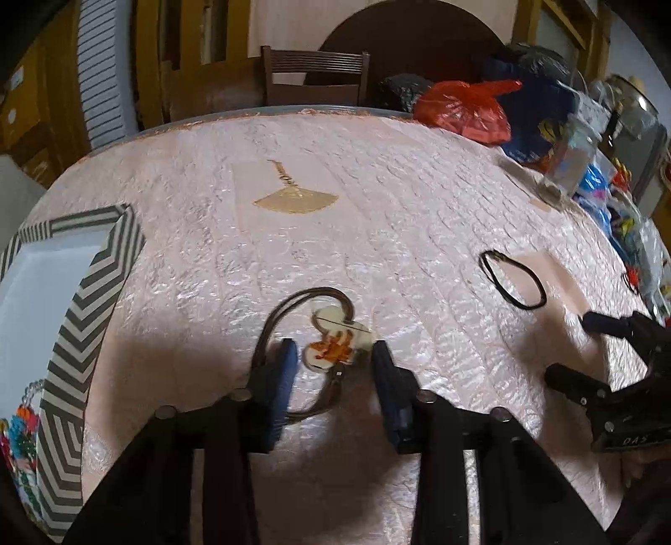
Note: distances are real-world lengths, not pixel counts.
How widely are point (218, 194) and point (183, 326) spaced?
0.138 metres

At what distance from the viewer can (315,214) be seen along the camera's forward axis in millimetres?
203

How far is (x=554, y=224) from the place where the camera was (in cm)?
27.4

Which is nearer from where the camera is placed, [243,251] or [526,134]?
[243,251]

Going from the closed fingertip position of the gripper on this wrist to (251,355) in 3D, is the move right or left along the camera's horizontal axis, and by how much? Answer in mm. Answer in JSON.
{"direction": "left", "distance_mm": 43}

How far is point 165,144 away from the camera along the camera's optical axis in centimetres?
30.0

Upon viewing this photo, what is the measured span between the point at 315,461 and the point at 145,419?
0.284 feet

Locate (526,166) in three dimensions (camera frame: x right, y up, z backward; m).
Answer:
(0.465, 0.281, -0.455)

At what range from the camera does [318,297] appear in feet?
0.496

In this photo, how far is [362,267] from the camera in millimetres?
170

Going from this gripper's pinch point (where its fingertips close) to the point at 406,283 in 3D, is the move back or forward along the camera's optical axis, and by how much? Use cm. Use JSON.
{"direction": "forward", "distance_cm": 3.5}

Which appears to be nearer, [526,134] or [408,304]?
[408,304]

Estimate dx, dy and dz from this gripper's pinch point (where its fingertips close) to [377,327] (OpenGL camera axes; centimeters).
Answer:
(2.4, 0.9, -1.1)

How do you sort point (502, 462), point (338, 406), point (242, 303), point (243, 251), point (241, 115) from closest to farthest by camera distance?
point (502, 462) < point (338, 406) < point (242, 303) < point (243, 251) < point (241, 115)

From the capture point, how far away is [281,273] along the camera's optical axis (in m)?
0.159

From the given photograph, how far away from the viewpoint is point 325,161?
0.273 m

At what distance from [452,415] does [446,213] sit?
210 millimetres

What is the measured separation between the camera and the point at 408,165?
296mm

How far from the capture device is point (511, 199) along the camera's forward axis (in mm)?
290

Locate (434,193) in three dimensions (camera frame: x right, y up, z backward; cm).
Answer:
(10.7, 9.5, -25.5)

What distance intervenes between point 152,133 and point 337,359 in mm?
550

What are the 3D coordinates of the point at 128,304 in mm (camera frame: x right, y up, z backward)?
(-135, -15, -127)

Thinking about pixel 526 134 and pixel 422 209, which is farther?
pixel 526 134

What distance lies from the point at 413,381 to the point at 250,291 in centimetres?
10.4

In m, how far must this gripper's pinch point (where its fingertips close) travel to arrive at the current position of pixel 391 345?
0.031

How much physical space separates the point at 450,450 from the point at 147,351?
5.81 inches

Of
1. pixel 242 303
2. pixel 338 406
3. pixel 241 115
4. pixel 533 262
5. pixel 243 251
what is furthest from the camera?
pixel 241 115
